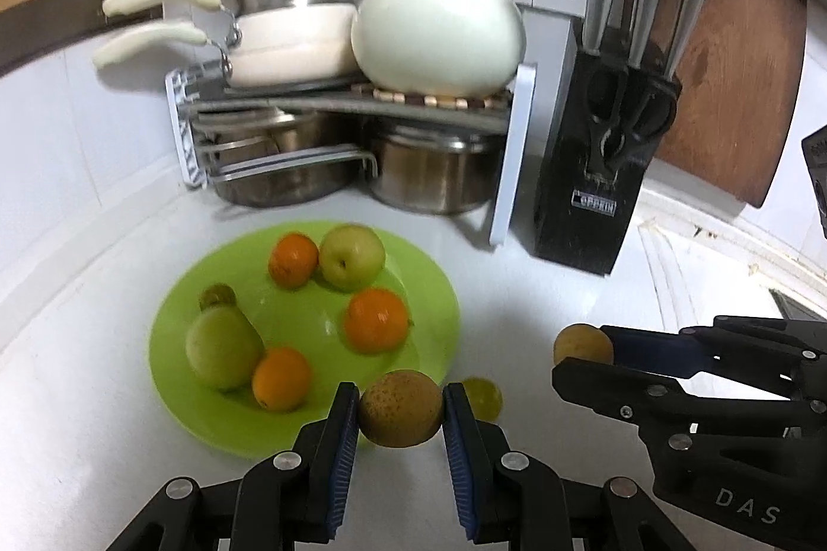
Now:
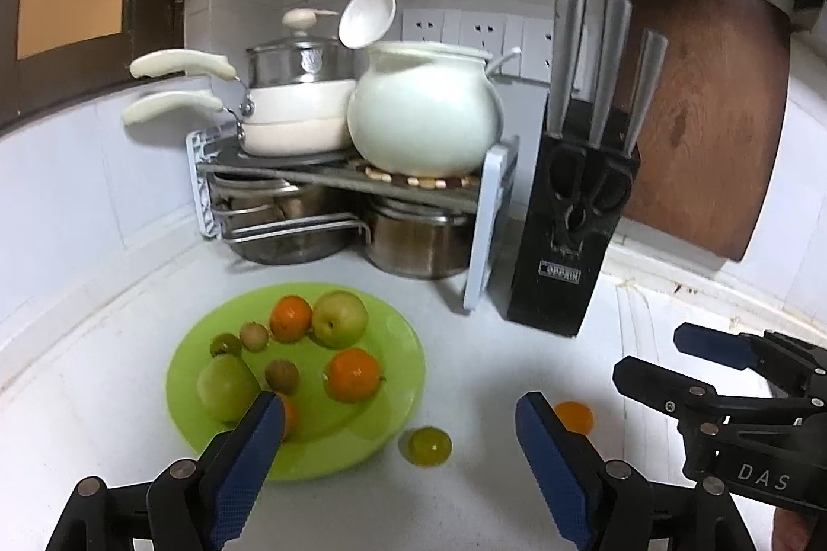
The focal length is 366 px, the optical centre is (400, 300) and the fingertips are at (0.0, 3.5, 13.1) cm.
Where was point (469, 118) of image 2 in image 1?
[491, 33]
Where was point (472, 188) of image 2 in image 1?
[496, 110]
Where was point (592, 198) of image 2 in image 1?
[633, 122]
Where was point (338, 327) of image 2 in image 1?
[352, 266]
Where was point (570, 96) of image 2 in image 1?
[608, 11]
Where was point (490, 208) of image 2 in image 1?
[523, 126]
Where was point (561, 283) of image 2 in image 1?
[595, 215]
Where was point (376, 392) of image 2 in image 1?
[405, 340]
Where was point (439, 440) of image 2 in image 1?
[487, 392]
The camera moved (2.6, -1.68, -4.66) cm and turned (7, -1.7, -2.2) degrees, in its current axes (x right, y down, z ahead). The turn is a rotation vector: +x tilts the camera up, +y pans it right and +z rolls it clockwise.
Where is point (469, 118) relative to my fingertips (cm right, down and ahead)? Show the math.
Match in image 1: (491, 33)
Lens distortion: too large to triangulate
Estimated depth ≈ 28.6 cm
Right of the camera ≈ 6.0 cm
Down from the camera ≈ -15.9 cm
Offset = (right, down, depth) - fingertips = (6.0, -15.9, 28.6) - (0.0, 3.5, 13.1) = (6.0, -19.4, 15.5) cm
Between the fingers? no
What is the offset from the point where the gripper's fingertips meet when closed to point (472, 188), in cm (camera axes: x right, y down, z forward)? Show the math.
Match in image 1: (496, 110)
Lens distortion: too large to triangulate
Estimated depth ≈ 33.2 cm
Right of the camera ≈ 6.8 cm
Down from the camera ≈ -10.7 cm
Offset = (right, down, depth) - fingertips = (6.8, -10.7, 33.2) - (0.0, 3.5, 13.1) = (6.8, -14.2, 20.1) cm
Between the fingers? no
